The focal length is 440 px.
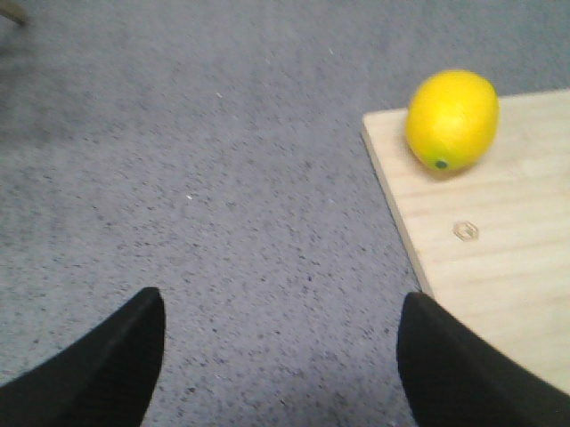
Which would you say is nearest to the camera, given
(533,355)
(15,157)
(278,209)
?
(533,355)

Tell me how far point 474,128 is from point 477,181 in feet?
0.177

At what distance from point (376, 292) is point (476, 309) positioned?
0.063 metres

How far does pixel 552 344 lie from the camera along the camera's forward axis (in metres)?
0.263

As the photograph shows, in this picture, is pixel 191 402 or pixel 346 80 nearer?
pixel 191 402

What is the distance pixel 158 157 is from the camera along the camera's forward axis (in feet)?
1.267

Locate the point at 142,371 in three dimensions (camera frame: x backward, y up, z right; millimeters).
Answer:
(-99, -39, -32)

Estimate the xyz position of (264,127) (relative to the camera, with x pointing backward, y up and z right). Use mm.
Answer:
(-408, 63, -20)

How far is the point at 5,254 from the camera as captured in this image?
0.327m

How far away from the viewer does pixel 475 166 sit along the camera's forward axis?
351 mm

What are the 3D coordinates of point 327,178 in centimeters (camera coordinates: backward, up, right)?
(-36.9, 1.5, 3.5)

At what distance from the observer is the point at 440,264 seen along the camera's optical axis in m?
0.297

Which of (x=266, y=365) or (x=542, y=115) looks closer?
(x=266, y=365)

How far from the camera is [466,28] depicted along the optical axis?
0.507 meters

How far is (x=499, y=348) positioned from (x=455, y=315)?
0.029m

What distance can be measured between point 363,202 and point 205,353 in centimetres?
16.5

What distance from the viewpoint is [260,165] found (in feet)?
1.245

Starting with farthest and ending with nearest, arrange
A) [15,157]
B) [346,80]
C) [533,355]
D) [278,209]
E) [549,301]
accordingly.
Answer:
[346,80], [15,157], [278,209], [549,301], [533,355]

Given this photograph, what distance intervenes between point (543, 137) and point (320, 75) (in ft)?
0.701

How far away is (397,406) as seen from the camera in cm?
25.9

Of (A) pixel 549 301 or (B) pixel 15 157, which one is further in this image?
(B) pixel 15 157

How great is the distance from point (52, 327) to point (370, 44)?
1.333ft

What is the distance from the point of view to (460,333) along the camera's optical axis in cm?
9.3
